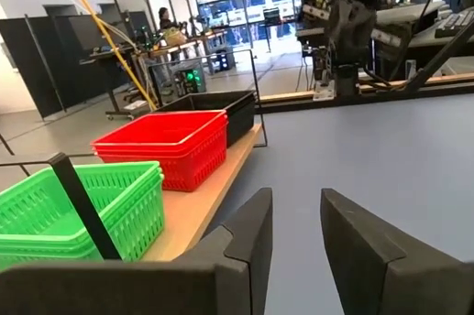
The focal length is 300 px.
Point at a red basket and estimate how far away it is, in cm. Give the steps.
Pixel: (197, 140)
Edges: (98, 154), (226, 149)
Span in the image = √((226 − 98)² + (154 − 149)²) = 128 px
Real span ≈ 16.3 cm
Distance = focal length × real span ÷ span in the image = 300 × 16.3 ÷ 128 = 38.2 cm
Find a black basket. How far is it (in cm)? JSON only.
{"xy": [244, 100], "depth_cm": 48.8}
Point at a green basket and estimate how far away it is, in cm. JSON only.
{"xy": [28, 227], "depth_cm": 29.7}
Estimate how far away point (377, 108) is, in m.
0.66
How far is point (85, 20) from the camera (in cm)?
440.6
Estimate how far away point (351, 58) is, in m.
0.67
